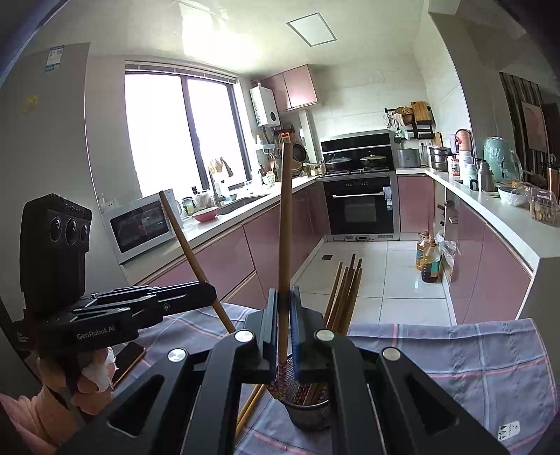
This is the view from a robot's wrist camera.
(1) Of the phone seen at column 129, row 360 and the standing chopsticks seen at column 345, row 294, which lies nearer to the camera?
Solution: standing chopsticks
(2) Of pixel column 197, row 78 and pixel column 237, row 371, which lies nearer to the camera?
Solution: pixel column 237, row 371
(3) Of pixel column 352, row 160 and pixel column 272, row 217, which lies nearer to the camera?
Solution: pixel column 272, row 217
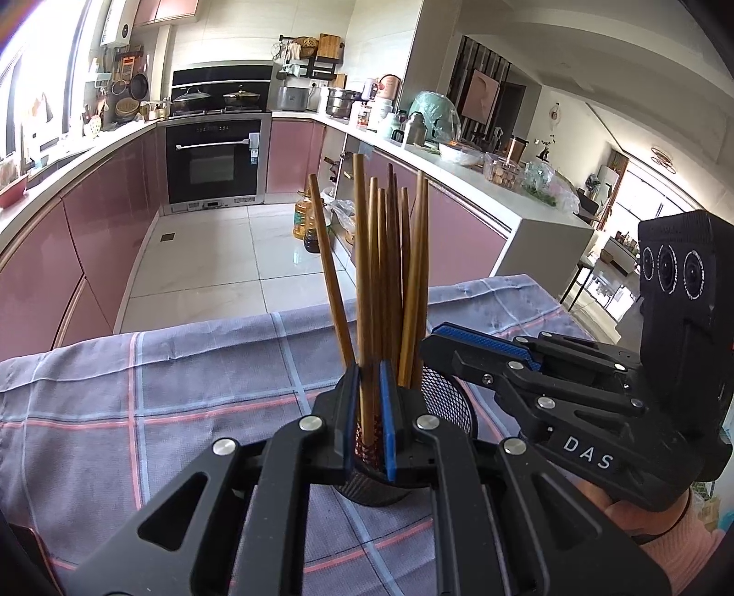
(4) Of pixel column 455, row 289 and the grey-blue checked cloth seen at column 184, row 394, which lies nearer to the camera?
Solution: grey-blue checked cloth seen at column 184, row 394
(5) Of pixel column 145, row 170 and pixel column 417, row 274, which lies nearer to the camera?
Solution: pixel column 417, row 274
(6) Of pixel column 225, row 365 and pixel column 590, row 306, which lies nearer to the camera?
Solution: pixel column 225, row 365
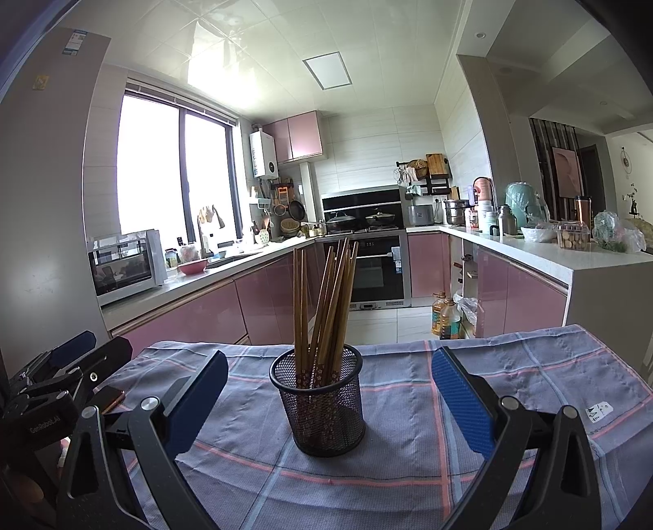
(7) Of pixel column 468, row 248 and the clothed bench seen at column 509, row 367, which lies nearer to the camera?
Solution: clothed bench seen at column 509, row 367
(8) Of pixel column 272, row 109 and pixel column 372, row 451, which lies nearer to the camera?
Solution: pixel column 372, row 451
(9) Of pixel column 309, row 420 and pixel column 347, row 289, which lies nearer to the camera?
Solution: pixel column 309, row 420
